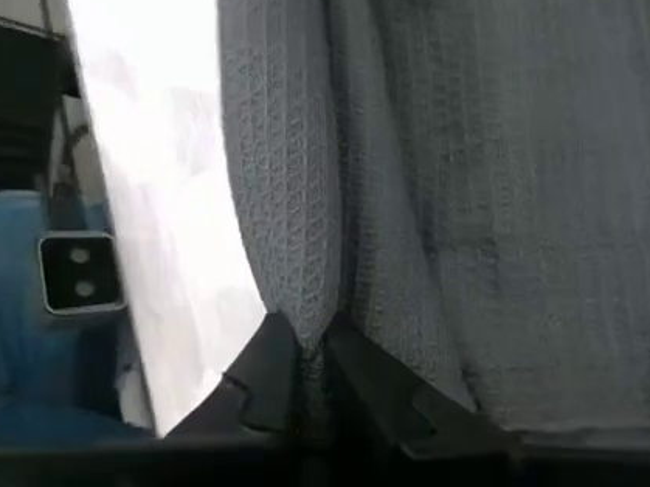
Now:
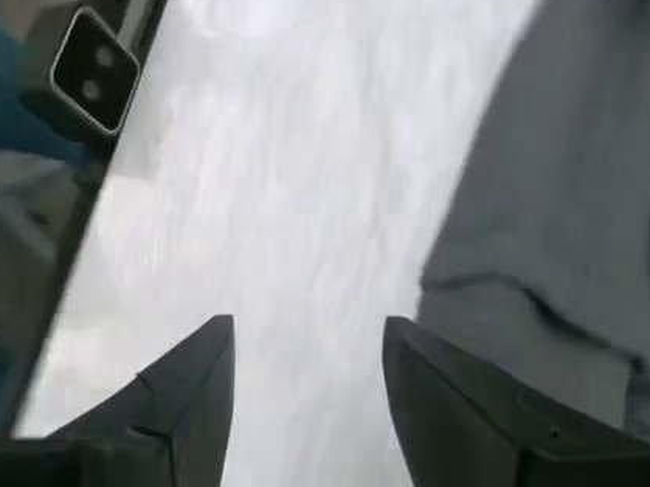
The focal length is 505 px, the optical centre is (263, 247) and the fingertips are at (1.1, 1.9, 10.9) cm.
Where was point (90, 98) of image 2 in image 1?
[88, 295]
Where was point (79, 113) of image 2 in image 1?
[90, 312]
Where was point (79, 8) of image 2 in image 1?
[39, 238]
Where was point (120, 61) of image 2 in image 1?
[94, 247]
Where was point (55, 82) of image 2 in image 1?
[55, 309]
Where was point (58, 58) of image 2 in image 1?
[44, 288]
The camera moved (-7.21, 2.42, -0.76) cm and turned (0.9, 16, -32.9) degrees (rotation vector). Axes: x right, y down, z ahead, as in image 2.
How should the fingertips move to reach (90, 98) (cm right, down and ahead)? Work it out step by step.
Match in image 1: (88, 295)
Lens distortion: small
With the camera's turn undone = (88, 295) rotated by (-0.9, -16, 32.9) degrees = (-84, 148)
Shift in x = -84 - 90 = -174 px
Pixels from centre = -84 - 263 = -347 px
Depth = (focal length * move right - pixels from centre * move ahead) / shift = (505 * (-7.21) - (-347) * (-0.76)) / (-174) = (-3641.05 - 263.72) / (-174) = -3904.77 / (-174) = 22.4 cm
Right of the camera = (x - centre x) * depth / focal length = (90 - 263) * 22.4 / 505 = -7.7 cm
Down from the camera = (y - centre y) * depth / focal length = (98 - 247) * 22.4 / 505 = -6.6 cm
Offset = (right, down, depth) - fingertips = (-7.7, -6.6, 22.4) - (1.1, 1.9, 10.9) = (-8.8, -8.5, 11.5) cm
If I closed now, would that point be between the fingertips? no
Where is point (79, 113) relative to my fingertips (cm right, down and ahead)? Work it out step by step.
Match in image 1: (90, 312)
Lens distortion: small
With the camera's turn undone = (90, 312) rotated by (-0.9, -16, 32.9) degrees = (-93, 166)
Shift in x = -93 - 79 = -172 px
Pixels from centre = -93 - 263 = -356 px
Depth = (focal length * move right - pixels from centre * move ahead) / shift = (505 * (-7.21) - (-356) * (-0.76)) / (-172) = (-3641.05 - 270.56) / (-172) = -3911.61 / (-172) = 22.7 cm
Right of the camera = (x - centre x) * depth / focal length = (79 - 263) * 22.7 / 505 = -8.3 cm
Down from the camera = (y - centre y) * depth / focal length = (113 - 247) * 22.7 / 505 = -6.0 cm
Offset = (right, down, depth) - fingertips = (-8.3, -6.0, 22.7) - (1.1, 1.9, 10.9) = (-9.4, -7.9, 11.8) cm
If I closed now, would that point be between the fingertips? no
